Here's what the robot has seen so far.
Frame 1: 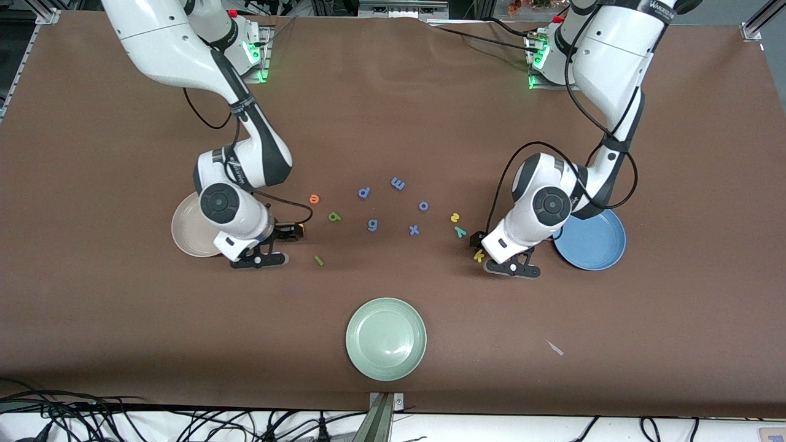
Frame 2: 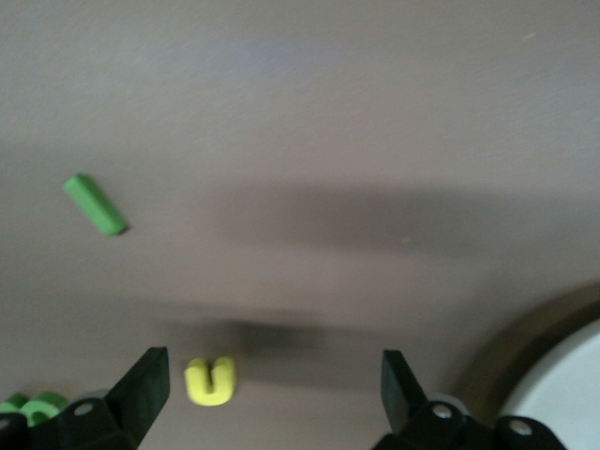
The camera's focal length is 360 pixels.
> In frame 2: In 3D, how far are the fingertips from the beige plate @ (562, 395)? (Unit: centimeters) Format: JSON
{"value_cm": 15.2}
